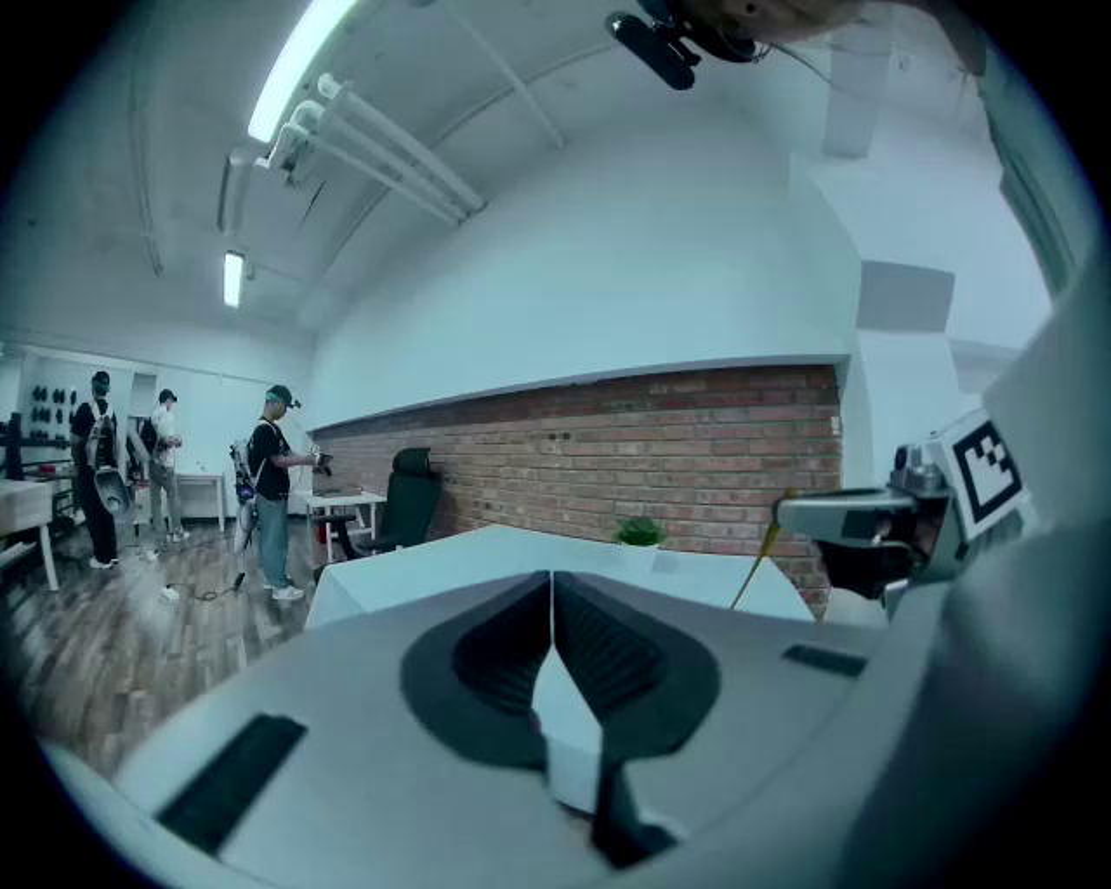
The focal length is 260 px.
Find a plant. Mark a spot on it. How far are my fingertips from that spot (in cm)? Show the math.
Where the fingertips would meet: pixel (572, 563), depth ≈ 11.0 cm
Plant: pixel (637, 532), depth ≈ 71.3 cm
Ahead = object depth - fingertip depth = 71.3 - 11.0 = 60.3 cm
Right of the fingertips ≈ 23.2 cm
Down from the fingertips ≈ 20.3 cm
Total distance = √(ahead² + right² + down²) = √(60.3² + 23.2² + 20.3²) = 67.7 cm
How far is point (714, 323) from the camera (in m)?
0.754
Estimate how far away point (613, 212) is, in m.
0.955
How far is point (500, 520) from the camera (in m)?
1.280
